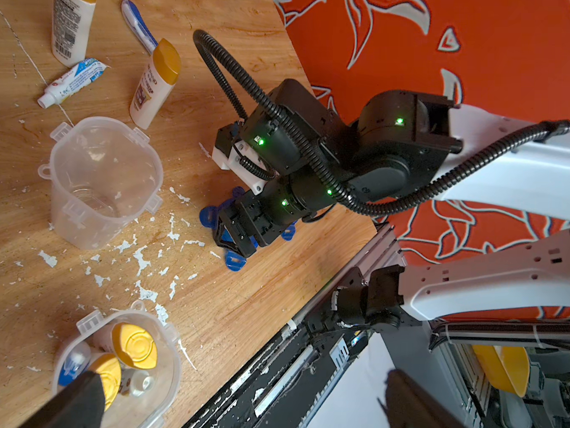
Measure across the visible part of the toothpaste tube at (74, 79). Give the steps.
Physical size ≈ 9.3 cm
Endpoints: (38, 103), (100, 62)
Size in pixels = √((100 - 38)² + (103 - 62)²) = 74 px
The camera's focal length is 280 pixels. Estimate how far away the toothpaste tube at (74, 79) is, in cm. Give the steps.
Depth = focal length · physical size / size in pixels = 280 · 9.3 / 74 = 35.2 cm
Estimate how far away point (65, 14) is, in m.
0.301
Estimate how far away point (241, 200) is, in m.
0.349
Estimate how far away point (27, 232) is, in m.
0.294
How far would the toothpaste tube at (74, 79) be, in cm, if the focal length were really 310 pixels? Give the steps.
Depth = focal length · physical size / size in pixels = 310 · 9.3 / 74 = 39.0 cm
